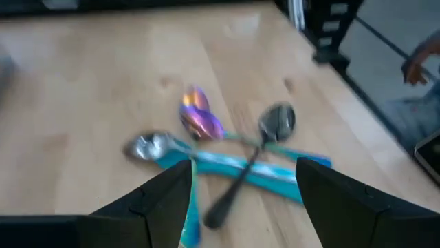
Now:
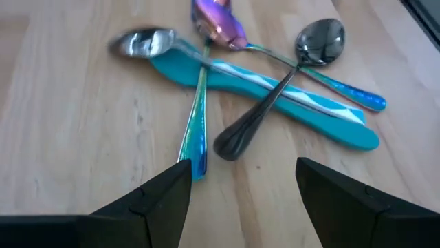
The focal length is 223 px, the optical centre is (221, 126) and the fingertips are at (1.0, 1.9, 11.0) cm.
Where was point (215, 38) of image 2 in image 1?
[199, 133]
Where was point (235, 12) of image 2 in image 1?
[211, 107]
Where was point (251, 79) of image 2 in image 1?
[227, 163]
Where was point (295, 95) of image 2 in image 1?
[261, 171]
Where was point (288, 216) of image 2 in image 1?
out of view
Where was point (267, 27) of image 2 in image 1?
[238, 113]
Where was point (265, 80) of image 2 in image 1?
[237, 161]
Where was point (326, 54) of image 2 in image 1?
[278, 135]
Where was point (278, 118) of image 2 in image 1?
[251, 188]
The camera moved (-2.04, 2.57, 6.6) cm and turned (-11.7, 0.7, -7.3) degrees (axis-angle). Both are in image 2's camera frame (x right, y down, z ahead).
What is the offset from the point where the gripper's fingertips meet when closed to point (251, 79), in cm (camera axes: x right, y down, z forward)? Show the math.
Match in image 1: (227, 163)
Lens distortion: small
Without the rotation = (227, 163) rotated by (11.7, -0.7, 7.3) degrees = (222, 118)
Parallax in y = 118 − 79 = 39 px
Pixels from centre = 118 − 126 = -8 px
Depth = (focal length × move down − pixels from centre × move ahead) ÷ parallax = (223 × 2.57 − (-8) × 6.6) ÷ 39 = (573.11 − (-52.8)) ÷ 39 = 625.91 ÷ 39 = 16.0 cm
Right of the camera = (x − centre x) × depth ÷ focal length = (251 − 221) × 16.0 ÷ 223 = 2.2 cm
Down from the camera = (y − centre y) × depth ÷ focal length = (79 − 126) × 16.0 ÷ 223 = -3.4 cm
From the fingertips = (right, down, depth) − fingertips = (2.2, -3.4, 16.0) − (1.0, 1.9, 11.0) = (1.2, -5.3, 5.0) cm
Between the fingers? no
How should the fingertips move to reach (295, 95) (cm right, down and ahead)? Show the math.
Match in image 1: (261, 171)
Lens distortion: small
Without the rotation = (261, 171) rotated by (11.7, -0.7, 7.3) degrees = (254, 129)
Parallax in x = 254 − 295 = -41 px
Pixels from centre = 254 − 221 = 33 px
Depth = (focal length × move right − pixels from centre × move ahead) ÷ parallax = (223 × (-2.04) − 33 × 6.6) ÷ (-41) = (-454.92 − 217.8) ÷ (-41) = -672.72 ÷ (-41) = 16.4 cm
Right of the camera = (x − centre x) × depth ÷ focal length = (295 − 221) × 16.4 ÷ 223 = 5.4 cm
Down from the camera = (y − centre y) × depth ÷ focal length = (95 − 126) × 16.4 ÷ 223 = -2.3 cm
From the fingertips = (right, down, depth) − fingertips = (5.4, -2.3, 16.4) − (1.0, 1.9, 11.0) = (4.4, -4.2, 5.4) cm
Between the fingers? no
